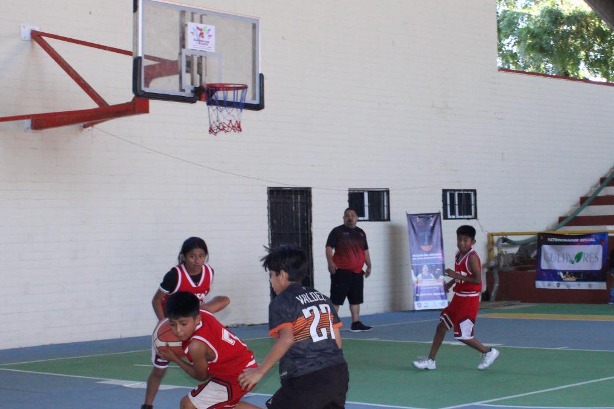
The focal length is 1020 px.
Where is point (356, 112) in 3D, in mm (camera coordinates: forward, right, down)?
(20774, 1011, -1852)

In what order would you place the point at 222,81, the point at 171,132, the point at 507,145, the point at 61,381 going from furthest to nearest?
the point at 507,145 > the point at 171,132 > the point at 222,81 > the point at 61,381

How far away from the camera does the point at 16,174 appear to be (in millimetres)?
16292

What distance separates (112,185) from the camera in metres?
17.4

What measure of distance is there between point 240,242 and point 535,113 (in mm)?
9115

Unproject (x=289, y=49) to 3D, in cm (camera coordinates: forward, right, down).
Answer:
(1971, -32, -294)

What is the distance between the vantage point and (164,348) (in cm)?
691

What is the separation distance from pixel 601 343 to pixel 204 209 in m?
7.52

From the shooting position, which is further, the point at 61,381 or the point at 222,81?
the point at 222,81

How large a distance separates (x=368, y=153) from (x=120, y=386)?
10357mm

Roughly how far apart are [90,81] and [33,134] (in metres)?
1.35

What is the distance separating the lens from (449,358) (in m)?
13.5

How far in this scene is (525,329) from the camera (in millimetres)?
17071

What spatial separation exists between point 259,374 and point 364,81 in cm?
1535

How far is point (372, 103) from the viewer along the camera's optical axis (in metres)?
21.1

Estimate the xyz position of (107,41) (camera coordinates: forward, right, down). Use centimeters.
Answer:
(1744, -330, -271)

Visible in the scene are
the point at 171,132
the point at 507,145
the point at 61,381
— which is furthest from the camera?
the point at 507,145

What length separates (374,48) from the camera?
21202mm

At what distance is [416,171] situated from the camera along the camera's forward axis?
71.8ft

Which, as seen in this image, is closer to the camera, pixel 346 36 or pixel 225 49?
pixel 225 49

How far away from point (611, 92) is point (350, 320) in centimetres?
1118

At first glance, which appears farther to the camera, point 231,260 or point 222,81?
point 231,260

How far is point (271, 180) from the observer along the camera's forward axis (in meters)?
19.4
